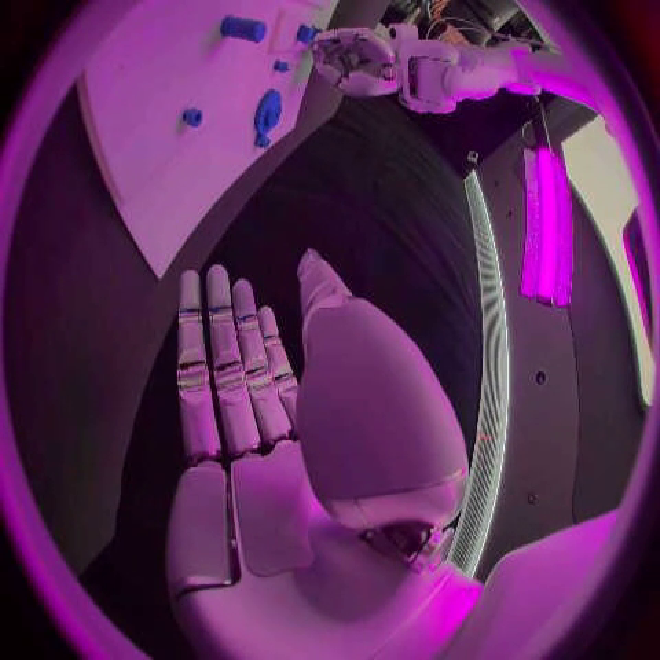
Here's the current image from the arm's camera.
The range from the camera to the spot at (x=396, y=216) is 1095 millimetres.
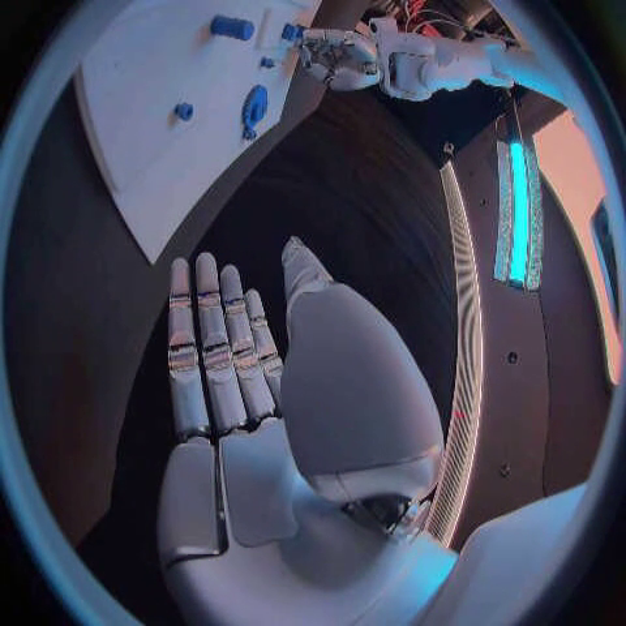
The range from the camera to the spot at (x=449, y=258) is 1403 millimetres.
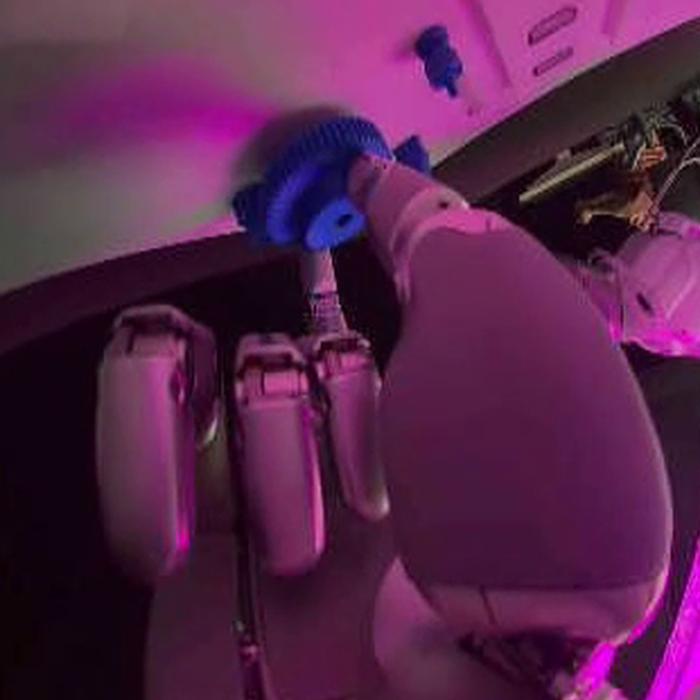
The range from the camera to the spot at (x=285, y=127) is 105 millimetres.
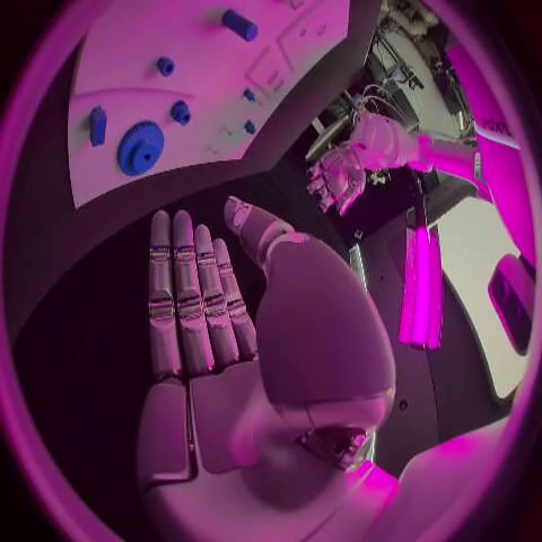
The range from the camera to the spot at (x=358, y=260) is 2528 millimetres.
